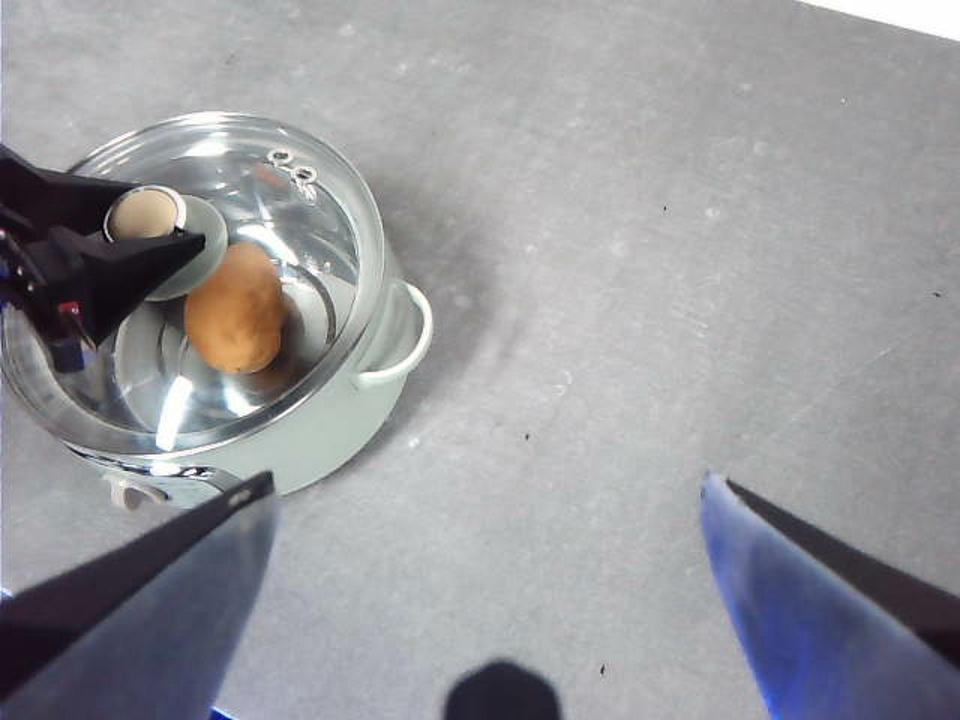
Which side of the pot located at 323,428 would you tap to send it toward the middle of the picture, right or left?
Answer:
left
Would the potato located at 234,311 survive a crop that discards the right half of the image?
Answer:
yes
